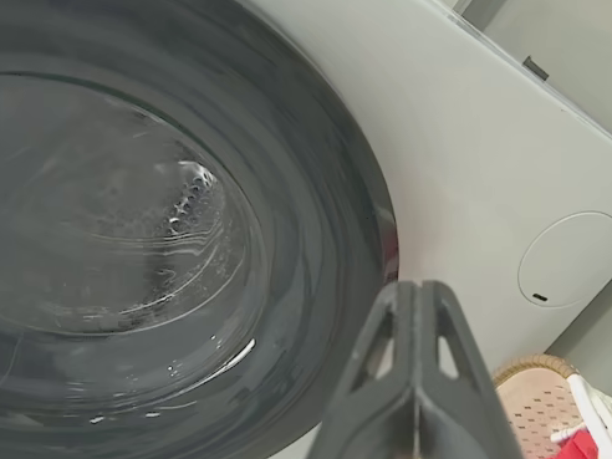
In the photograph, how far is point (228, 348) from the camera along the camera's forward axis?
0.55 meters

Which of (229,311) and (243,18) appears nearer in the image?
(243,18)

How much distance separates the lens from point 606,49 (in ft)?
2.62

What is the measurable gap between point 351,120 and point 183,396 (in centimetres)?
29.8

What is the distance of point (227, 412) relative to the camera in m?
0.56

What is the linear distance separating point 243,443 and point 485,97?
0.37m

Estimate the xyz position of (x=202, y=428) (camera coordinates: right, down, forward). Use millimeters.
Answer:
(-91, 179, 566)

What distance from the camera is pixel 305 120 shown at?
1.421 ft

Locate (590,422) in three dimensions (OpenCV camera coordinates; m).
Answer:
(0.178, 0.122, 0.353)

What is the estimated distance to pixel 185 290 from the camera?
0.56 m

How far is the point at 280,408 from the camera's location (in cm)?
54.2

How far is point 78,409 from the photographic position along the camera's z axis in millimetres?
584

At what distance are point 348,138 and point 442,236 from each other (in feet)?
0.42

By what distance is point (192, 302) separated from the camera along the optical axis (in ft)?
1.84

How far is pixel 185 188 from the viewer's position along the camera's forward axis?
1.687ft

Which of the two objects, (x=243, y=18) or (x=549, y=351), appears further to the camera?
(x=549, y=351)

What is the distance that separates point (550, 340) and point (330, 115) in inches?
13.00

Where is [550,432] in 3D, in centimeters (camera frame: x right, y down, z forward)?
(21.7, 18.3, 51.0)

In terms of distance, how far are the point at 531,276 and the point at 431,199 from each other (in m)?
0.14

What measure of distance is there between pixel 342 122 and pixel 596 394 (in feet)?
0.84
